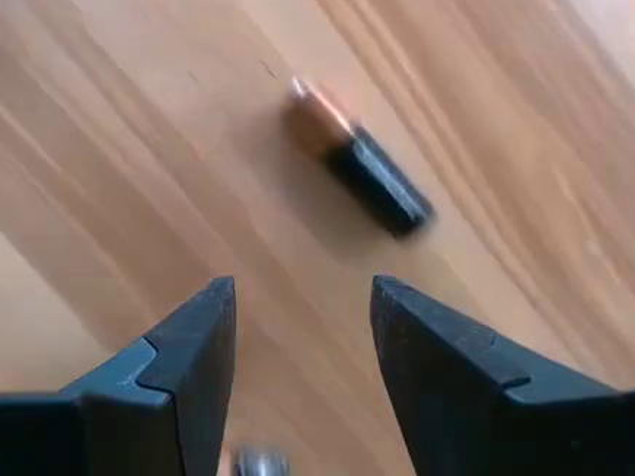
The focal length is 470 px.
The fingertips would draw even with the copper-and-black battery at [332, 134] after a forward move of 2.9 cm.
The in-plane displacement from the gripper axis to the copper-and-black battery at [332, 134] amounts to 0.7 cm to the right and 3.2 cm up.
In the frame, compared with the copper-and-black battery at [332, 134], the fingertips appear lower.
